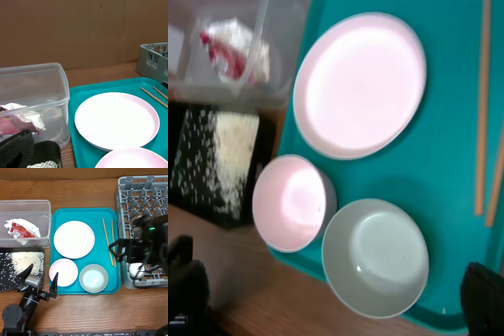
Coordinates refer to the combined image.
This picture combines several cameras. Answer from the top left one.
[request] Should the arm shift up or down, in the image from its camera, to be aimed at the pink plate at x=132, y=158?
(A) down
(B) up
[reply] (A)
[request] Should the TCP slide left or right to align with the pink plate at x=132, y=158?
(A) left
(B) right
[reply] (B)
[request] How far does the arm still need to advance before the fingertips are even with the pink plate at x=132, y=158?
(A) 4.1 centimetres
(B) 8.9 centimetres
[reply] (B)
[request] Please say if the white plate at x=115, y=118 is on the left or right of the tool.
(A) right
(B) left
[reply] (A)
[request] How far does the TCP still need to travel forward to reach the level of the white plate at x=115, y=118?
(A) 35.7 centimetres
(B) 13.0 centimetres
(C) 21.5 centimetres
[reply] (C)
